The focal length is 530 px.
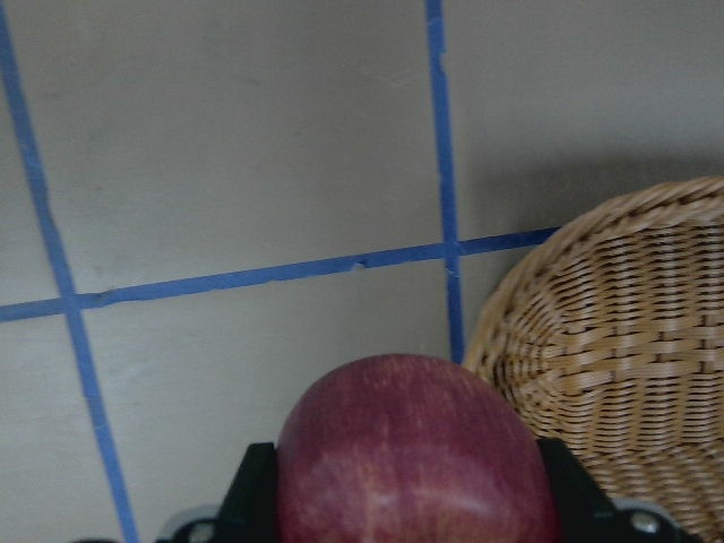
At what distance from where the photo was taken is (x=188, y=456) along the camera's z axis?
35.7 centimetres

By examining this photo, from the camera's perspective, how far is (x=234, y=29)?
29.6cm

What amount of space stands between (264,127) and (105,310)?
0.492 feet

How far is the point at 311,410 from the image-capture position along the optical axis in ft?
0.46

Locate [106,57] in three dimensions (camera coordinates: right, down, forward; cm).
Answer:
(-14.4, -12.0, 29.3)

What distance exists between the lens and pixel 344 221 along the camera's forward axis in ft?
1.08

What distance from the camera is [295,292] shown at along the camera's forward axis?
0.34m

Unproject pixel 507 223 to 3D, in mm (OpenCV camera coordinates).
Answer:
(93, -31, 341)

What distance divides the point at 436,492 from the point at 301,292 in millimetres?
230

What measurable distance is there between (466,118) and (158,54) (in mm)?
182

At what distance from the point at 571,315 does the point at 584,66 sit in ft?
0.51

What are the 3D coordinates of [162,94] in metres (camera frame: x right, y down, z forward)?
(-0.115, -0.101, 0.300)

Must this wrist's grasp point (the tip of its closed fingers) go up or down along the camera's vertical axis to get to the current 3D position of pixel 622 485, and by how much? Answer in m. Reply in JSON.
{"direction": "down", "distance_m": 0.092}

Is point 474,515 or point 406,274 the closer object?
point 474,515

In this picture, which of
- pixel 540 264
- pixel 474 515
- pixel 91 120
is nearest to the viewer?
pixel 474 515

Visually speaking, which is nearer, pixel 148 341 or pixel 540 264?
pixel 540 264

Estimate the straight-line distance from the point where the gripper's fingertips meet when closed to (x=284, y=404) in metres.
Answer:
0.21

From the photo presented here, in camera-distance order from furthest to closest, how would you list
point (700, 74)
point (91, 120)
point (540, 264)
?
point (700, 74), point (91, 120), point (540, 264)

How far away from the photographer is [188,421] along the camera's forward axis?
351 millimetres

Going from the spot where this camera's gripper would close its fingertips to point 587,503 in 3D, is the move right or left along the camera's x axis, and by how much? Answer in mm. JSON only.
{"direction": "right", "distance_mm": 37}

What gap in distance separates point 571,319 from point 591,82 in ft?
0.49

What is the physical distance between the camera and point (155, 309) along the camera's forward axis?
1.083 ft

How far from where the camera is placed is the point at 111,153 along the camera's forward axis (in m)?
0.30

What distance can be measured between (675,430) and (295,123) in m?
0.34

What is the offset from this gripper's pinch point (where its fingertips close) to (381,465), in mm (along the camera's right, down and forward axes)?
(-8, -13, -40)

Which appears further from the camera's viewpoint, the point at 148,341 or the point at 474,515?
the point at 148,341

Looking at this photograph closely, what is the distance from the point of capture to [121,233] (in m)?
0.32
